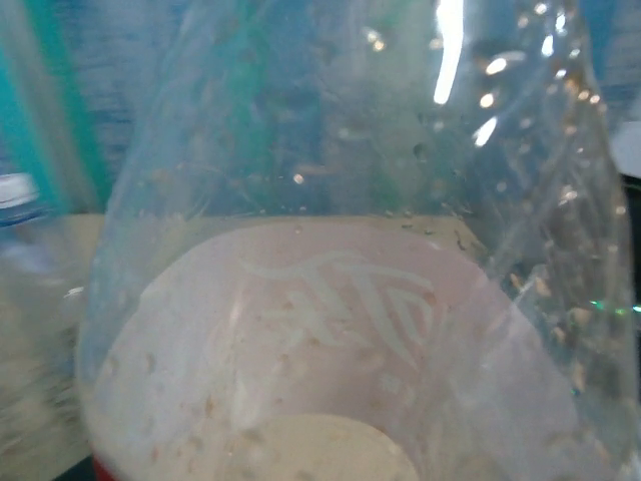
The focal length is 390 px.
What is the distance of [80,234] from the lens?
2.047 ft

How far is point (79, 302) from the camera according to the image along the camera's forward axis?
13.33 inches

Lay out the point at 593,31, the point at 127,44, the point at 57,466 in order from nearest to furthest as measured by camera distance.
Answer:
the point at 57,466 → the point at 593,31 → the point at 127,44

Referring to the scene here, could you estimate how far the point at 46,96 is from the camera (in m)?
0.646

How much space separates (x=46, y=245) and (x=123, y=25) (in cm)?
44.7

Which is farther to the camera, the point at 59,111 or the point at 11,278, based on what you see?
the point at 59,111

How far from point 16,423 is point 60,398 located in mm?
32

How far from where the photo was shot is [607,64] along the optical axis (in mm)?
537

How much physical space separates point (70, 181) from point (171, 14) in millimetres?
356

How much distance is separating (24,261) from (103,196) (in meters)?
0.491

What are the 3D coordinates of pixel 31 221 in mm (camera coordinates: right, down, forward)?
(-225, -15, 299)

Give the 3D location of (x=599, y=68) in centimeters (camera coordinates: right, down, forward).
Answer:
(38.8, -24.1, 54.1)

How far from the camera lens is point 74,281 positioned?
1.098ft

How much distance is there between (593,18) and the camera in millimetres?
514

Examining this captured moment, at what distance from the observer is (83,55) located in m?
0.627

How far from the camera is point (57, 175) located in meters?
0.698

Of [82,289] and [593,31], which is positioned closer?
[82,289]

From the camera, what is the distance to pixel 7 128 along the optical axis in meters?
0.613

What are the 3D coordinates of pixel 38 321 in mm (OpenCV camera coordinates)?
(-239, 67, 326)

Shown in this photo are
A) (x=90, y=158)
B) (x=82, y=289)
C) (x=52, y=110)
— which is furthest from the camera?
(x=90, y=158)

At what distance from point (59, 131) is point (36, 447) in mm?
564

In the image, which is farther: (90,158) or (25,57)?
(90,158)

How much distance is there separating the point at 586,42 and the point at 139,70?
661 mm
